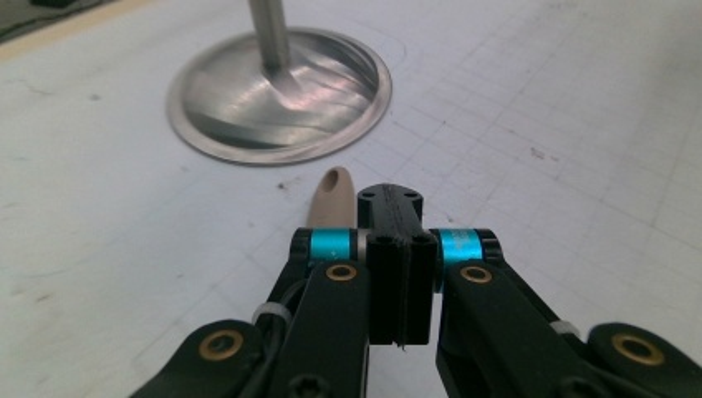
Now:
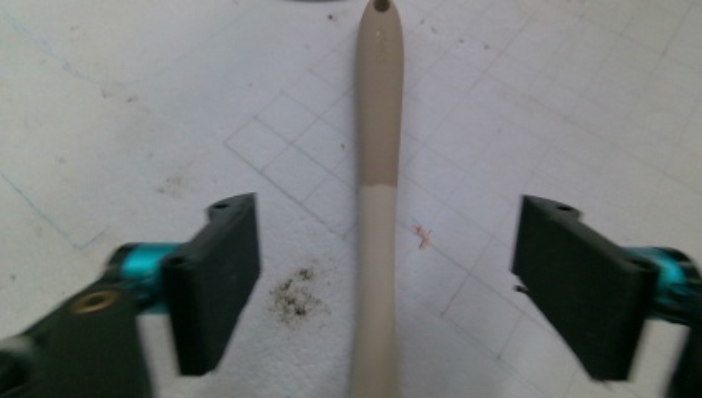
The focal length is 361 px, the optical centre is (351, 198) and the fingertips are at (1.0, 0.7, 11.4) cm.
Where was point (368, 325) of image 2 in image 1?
out of view
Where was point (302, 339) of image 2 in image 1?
out of view
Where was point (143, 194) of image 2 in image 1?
out of view
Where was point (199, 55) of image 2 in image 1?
[133, 236]
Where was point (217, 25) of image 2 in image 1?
[160, 198]
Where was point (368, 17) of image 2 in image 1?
[319, 192]
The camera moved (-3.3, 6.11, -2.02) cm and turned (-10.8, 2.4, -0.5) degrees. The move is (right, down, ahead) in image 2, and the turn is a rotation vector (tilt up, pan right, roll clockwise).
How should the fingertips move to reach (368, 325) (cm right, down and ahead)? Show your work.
Match in image 1: out of view, so can't triangulate
Estimated depth ≈ 13.0 cm
Right of the camera = (x - centre x) × depth / focal length = (368 - 351) × 13.0 / 361 = 0.6 cm
Down from the camera = (y - centre y) × depth / focal length = (325 - 198) × 13.0 / 361 = 4.6 cm
From the fingertips = (right, down, depth) - fingertips = (0.6, 4.6, 13.0) - (1.0, 0.7, 11.4) = (-0.4, 3.9, 1.6) cm
Would the fingertips close on that exact spot? no
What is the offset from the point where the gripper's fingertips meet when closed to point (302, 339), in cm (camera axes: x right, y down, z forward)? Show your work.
Match in image 1: out of view, so can't triangulate
Estimated depth ≈ 12.9 cm
Right of the camera = (x - centre x) × depth / focal length = (302 - 351) × 12.9 / 361 = -1.8 cm
Down from the camera = (y - centre y) × depth / focal length = (339 - 198) × 12.9 / 361 = 5.0 cm
From the fingertips = (right, down, depth) - fingertips = (-1.8, 5.0, 12.9) - (1.0, 0.7, 11.4) = (-2.8, 4.3, 1.5) cm
Would the fingertips close on that exact spot? no
